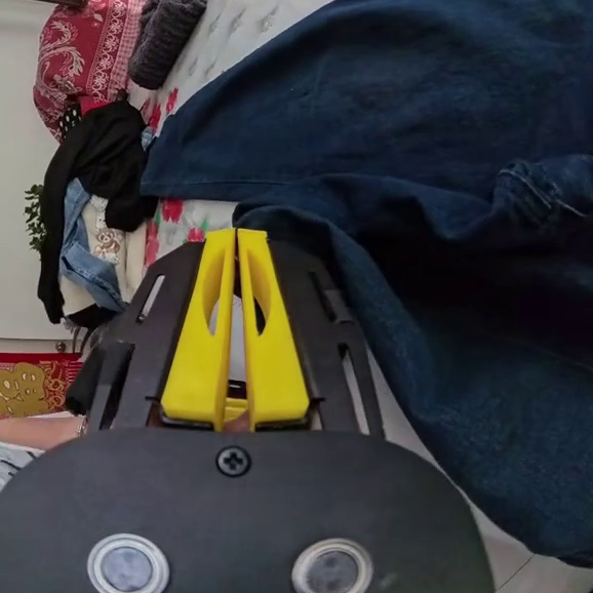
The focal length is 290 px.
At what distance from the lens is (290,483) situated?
0.051m

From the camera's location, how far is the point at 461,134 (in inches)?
7.51

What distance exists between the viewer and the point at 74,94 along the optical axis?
1.013m

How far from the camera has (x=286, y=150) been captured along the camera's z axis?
12.65 inches

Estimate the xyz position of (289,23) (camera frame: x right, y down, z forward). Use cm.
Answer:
(1.7, -38.5, 29.6)

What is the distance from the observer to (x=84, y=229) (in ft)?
2.369

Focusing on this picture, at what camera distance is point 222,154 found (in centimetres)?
41.7

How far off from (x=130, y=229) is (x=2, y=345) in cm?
177.9

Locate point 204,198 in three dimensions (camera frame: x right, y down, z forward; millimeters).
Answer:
(-159, -172, 468)

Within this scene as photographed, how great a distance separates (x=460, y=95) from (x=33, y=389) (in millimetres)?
2613

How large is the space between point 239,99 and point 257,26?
0.528 ft

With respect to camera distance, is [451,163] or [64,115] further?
[64,115]

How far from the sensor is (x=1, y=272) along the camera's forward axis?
1.219 meters

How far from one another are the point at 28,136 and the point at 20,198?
456mm

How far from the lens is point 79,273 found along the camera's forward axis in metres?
0.666

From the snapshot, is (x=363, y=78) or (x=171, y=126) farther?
(x=171, y=126)

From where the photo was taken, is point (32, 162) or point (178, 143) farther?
point (32, 162)

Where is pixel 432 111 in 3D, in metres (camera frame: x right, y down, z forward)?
(0.125, -0.145, 0.202)

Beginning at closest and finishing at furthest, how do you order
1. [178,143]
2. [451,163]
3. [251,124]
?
[451,163] < [251,124] < [178,143]

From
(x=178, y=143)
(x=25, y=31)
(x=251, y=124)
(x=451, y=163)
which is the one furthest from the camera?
(x=25, y=31)

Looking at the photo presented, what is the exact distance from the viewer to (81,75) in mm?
957

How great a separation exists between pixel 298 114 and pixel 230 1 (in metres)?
0.443

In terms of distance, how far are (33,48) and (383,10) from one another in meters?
2.531
